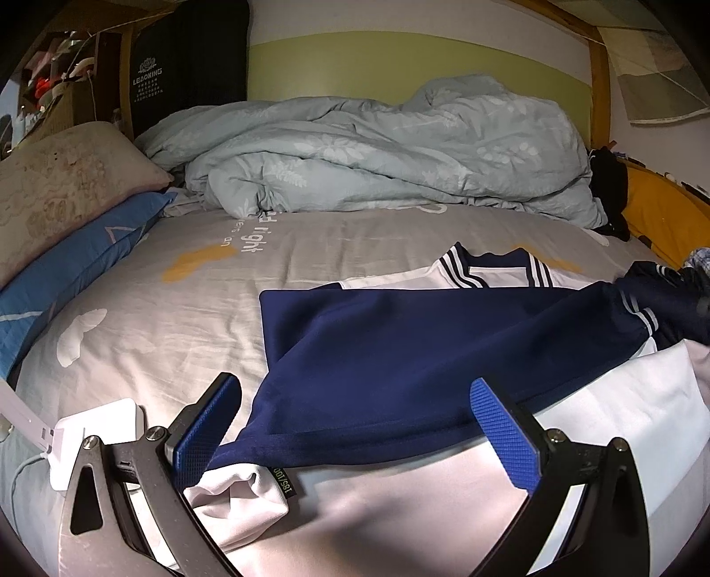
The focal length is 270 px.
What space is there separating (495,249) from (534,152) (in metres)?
0.323

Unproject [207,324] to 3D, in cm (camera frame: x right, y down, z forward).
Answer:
(-16.5, 3.1, 27.6)

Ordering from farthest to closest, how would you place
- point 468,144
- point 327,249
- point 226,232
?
point 468,144
point 226,232
point 327,249

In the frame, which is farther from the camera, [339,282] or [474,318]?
[339,282]

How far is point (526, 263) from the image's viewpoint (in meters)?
0.349

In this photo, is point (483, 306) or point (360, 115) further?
point (360, 115)

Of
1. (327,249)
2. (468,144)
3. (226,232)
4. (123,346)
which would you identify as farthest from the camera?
(468,144)

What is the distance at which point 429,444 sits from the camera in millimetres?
141

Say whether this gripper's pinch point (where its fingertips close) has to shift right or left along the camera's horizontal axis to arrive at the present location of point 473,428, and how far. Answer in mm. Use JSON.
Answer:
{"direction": "right", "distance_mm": 79}

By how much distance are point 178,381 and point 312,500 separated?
0.161m

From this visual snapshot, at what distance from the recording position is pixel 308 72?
0.673 metres

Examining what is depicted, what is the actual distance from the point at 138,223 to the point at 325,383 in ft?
2.133

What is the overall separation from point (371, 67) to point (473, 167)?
1.787 ft

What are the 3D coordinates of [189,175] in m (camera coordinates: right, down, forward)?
(-0.426, -0.313, 0.566)

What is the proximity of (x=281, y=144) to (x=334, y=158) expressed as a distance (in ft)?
0.390

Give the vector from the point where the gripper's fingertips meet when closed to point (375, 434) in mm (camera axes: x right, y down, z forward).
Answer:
(12, 40, 4)

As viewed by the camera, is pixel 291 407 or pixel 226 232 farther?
pixel 226 232

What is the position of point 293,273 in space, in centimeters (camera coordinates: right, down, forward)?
(-8.4, -3.2, 37.1)

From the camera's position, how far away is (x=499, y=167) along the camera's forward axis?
49.0 cm

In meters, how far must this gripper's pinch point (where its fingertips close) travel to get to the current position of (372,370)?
0.091

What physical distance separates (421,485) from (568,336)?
0.699 feet

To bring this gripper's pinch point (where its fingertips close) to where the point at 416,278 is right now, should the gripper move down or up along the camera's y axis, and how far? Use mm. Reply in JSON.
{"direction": "up", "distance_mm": 58}

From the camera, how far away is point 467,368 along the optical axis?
206 millimetres

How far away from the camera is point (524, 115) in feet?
1.493

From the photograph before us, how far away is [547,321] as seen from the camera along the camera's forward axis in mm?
225

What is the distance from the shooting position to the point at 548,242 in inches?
17.16

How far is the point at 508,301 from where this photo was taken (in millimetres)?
278
